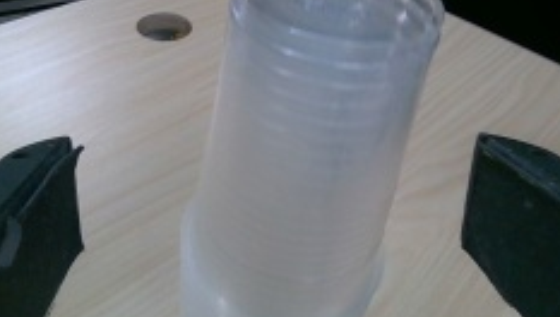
At what distance from the camera does the spot at pixel (553, 243) appear? No need to be exact.
About 8 cm
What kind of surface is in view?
It is a light surface with a wood-grain pattern, like a desk or tabletop.
If I'm looking through this camera, how far away is the small dark round grommet at (164, 27)? No need to be exact.
About 45 cm
Where along the depth axis is the spot at pixel (368, 202), counting from the camera? No need to be exact.
About 15 cm
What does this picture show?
A translucent, ribbed plastic container, like a cup or a stack of cups, stands between two dark gripper fingers above a pale wood-grain surface with a round, dark metallic disc on it.
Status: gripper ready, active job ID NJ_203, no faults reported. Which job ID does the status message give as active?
The active job ID is NJ_203.
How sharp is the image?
It is somewhat soft and low in resolution, with fine details blurred.
